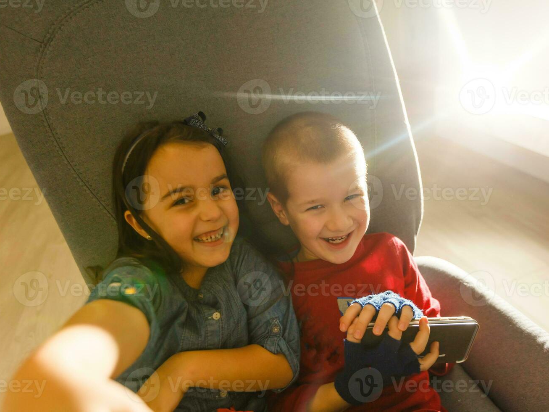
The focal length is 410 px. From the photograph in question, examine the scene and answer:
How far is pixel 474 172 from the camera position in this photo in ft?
6.76

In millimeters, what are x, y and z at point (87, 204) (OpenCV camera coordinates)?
(-331, -3, 740)

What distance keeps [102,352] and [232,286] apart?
30cm

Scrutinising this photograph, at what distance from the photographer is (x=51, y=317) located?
1566mm

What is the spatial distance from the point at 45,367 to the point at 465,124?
222 centimetres

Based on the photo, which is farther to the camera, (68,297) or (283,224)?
(68,297)

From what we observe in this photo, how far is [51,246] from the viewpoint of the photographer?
196 cm

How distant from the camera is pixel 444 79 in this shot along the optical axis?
2347mm

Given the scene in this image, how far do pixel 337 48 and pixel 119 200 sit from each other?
49cm

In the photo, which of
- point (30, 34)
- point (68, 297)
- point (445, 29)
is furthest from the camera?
point (445, 29)

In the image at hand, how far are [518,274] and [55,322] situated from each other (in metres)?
1.71

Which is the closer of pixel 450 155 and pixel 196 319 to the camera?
pixel 196 319

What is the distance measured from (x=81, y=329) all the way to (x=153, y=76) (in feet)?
1.36

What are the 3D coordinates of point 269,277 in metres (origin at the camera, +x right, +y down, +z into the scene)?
(-0.01, 0.14, 0.80)

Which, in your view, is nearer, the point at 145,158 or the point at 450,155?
the point at 145,158

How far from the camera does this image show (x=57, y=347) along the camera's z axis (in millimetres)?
477

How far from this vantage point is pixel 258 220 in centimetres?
88

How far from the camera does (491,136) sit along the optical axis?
2.08 m

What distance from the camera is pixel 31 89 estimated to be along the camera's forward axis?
2.15 ft

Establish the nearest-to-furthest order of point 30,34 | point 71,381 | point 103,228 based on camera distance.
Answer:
1. point 71,381
2. point 30,34
3. point 103,228

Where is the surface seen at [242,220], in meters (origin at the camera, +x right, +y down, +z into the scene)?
(-0.07, 0.03, 0.87)

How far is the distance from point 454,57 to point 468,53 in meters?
0.11

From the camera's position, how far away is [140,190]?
0.70 metres
